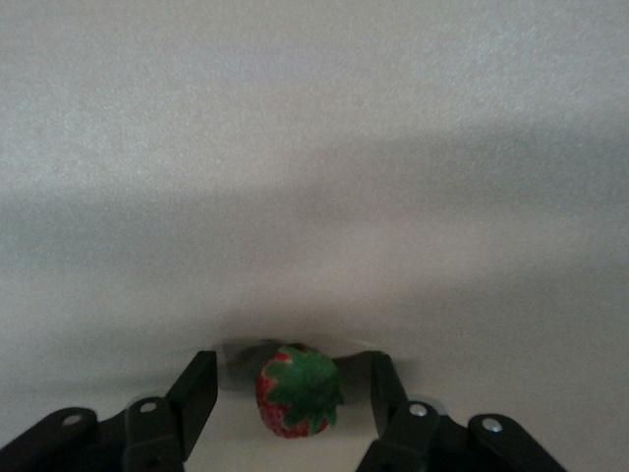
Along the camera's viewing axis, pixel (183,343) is 15 cm out.
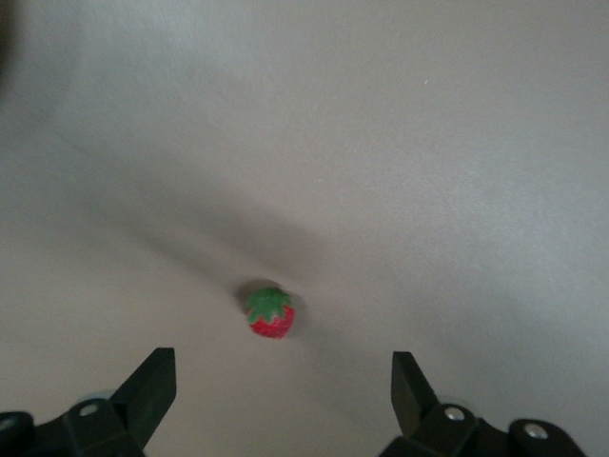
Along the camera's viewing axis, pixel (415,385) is 12 cm out.
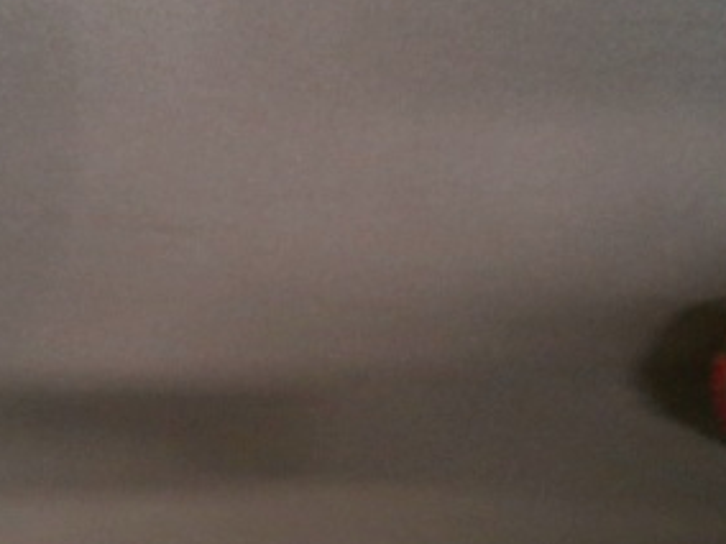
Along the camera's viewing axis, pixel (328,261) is 22 cm out.
